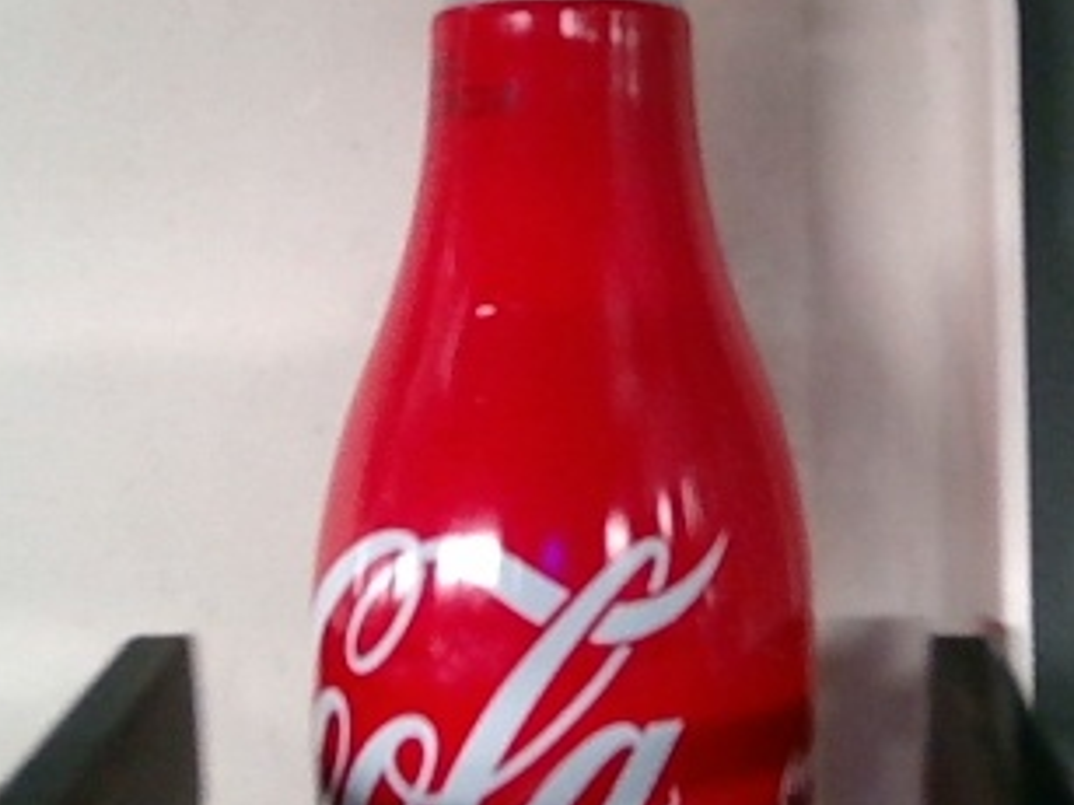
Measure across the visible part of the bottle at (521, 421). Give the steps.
Physical size ≈ 4.4 cm
Edge pixels: (348, 421), (778, 421)
Apparent size = 778 - 348 = 430 px
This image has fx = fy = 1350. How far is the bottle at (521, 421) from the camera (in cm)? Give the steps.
Distance = focal length * physical size / apparent size = 1350 * 4.4 / 430 = 13.8 cm
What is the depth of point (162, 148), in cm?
18.3
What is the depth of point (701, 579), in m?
0.129
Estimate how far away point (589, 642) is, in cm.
12.5
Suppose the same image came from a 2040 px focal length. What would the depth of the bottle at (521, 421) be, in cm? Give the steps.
Distance = focal length * physical size / apparent size = 2040 * 4.4 / 430 = 20.9 cm
